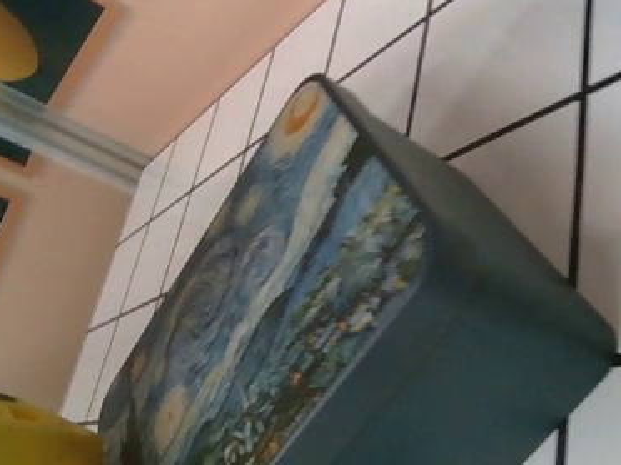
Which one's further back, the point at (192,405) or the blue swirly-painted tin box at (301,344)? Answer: The point at (192,405).
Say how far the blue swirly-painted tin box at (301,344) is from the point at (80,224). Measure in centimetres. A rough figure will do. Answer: 69cm.
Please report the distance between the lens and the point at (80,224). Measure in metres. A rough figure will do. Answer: 0.81m.
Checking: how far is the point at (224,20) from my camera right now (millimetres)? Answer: 594mm.
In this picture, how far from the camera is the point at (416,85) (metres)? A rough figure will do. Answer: 0.33m.
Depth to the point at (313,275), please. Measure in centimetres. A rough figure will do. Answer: 18cm.
